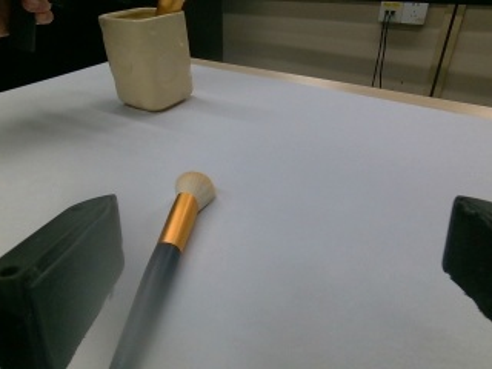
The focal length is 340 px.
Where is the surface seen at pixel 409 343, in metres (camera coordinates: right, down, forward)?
(0.082, 0.080, 0.166)

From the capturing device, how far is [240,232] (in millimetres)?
238

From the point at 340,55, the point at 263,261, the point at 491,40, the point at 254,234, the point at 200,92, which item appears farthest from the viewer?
the point at 340,55

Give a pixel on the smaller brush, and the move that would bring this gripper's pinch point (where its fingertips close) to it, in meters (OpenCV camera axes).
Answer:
(174, 237), offset (-0.056, 0.027, 0.102)

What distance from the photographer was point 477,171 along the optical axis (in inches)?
11.33

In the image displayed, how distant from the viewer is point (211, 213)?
0.845 feet

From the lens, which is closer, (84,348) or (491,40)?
(84,348)

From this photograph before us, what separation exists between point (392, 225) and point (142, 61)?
31.5 cm

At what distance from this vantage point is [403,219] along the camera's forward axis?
0.241m

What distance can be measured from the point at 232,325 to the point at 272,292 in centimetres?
3.0

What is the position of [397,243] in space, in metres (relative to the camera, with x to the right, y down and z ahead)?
(0.102, 0.040, 0.222)

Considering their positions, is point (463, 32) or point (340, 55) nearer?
point (463, 32)

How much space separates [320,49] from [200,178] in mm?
1451

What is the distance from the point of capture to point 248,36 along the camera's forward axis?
5.478 ft

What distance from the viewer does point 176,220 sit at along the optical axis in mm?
225

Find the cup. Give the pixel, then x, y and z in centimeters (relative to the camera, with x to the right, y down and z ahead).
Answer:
(149, 57), at (-10.9, -14.4, 38.1)

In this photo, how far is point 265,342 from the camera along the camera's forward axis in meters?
0.171

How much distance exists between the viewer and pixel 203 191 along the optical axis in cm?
25.3

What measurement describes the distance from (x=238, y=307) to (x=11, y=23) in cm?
37.7
